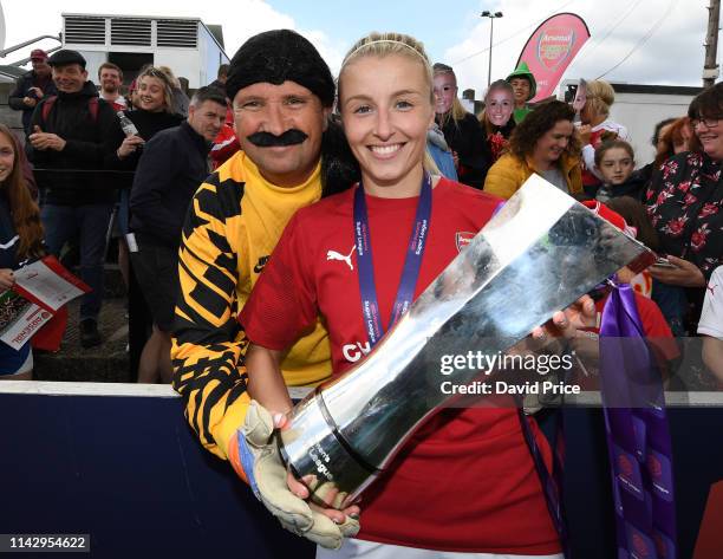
Input: Let me know the depth of the blue lanyard. Use meters. Roughly is fine.
Output: About 1.6 meters from the camera.
Input: Can u tell how long the red shirt at column 456, row 444 is
Use meters. Roughly is fine.
Output: It measures roughly 0.6 meters.
Input: Please identify which of the red shirt at column 456, row 444 and the black knitted hat is nearest the camera.
Output: Looks like the red shirt.
Input: nearer the camera? the man in goalkeeper jersey or the silver trophy
Output: The silver trophy is closer.
Input: If you measured the silver trophy with a tape, what would you get along its longest side (meters)? Roughly is fine.
Output: Around 0.5 meters long.
